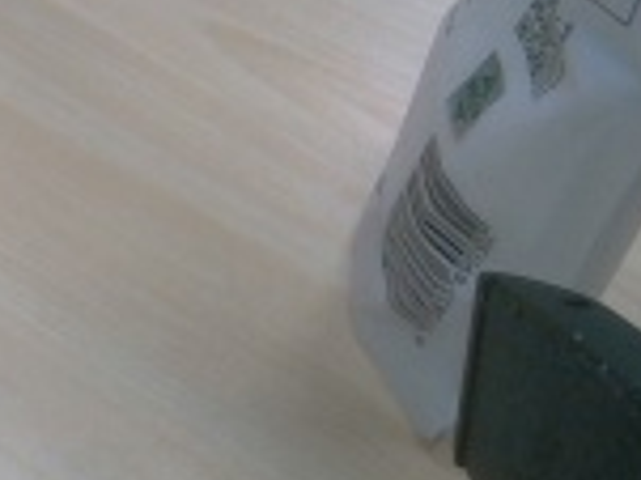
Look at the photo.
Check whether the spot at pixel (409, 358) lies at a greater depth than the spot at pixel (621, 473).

Yes

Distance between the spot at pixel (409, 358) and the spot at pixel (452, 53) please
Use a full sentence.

The distance of the spot at pixel (409, 358) from the spot at pixel (452, 53) is about 0.056 m.

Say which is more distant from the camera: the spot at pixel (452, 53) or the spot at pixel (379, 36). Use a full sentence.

Comparing the spot at pixel (379, 36) and the spot at pixel (452, 53), the more distant object is the spot at pixel (379, 36).

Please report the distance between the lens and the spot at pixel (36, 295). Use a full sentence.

The estimated depth of the spot at pixel (36, 295) from the camera is 0.189 m.

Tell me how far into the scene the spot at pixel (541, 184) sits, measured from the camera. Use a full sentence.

The distance from the camera to the spot at pixel (541, 184) is 0.144 m.

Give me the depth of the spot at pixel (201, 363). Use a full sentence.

The spot at pixel (201, 363) sits 0.188 m from the camera.

